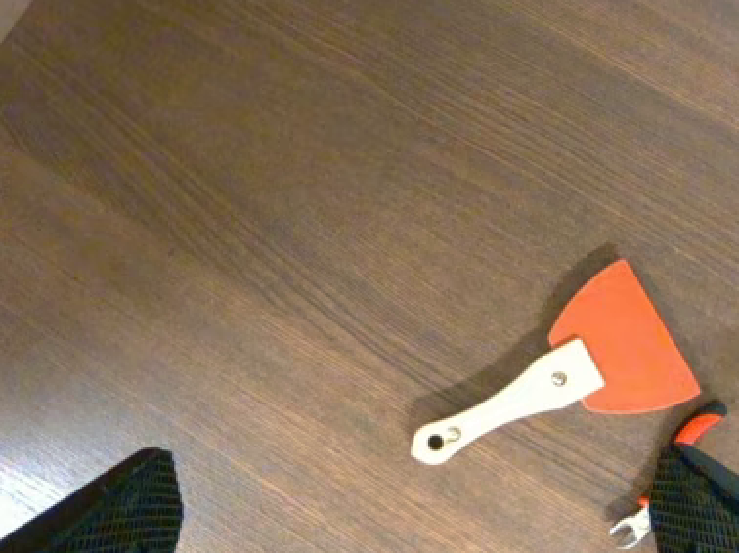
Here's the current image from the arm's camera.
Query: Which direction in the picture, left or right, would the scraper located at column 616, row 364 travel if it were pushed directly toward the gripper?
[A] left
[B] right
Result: A
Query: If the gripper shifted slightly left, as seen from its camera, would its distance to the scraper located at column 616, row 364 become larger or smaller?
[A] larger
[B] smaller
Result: A
